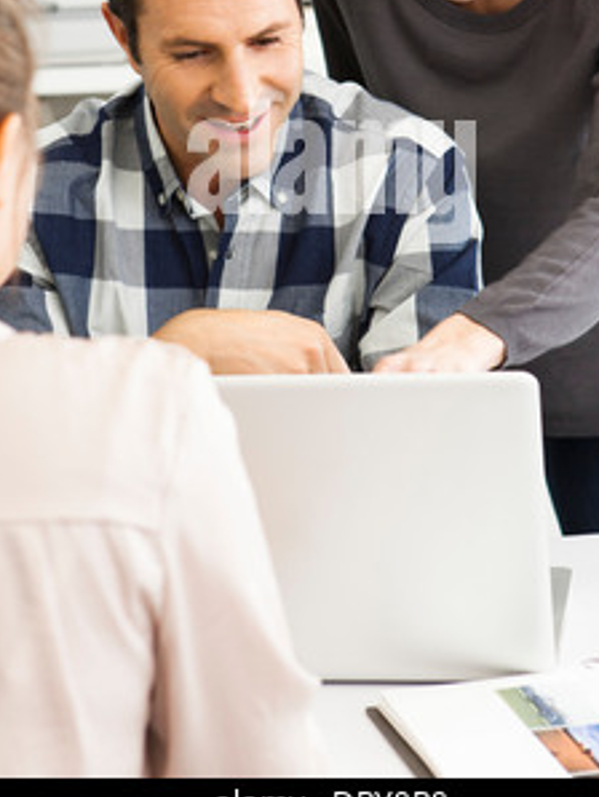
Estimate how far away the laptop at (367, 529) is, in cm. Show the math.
Edges: (265, 527), (557, 529)
True size ≈ 18.9 cm
Size in the image = √((557 − 265)² + (529 − 527)²) = 292 px
Focal length ≈ 2670 px
Depth = focal length × true size ÷ size in the image = 2670 × 18.9 ÷ 292 = 172.8 cm
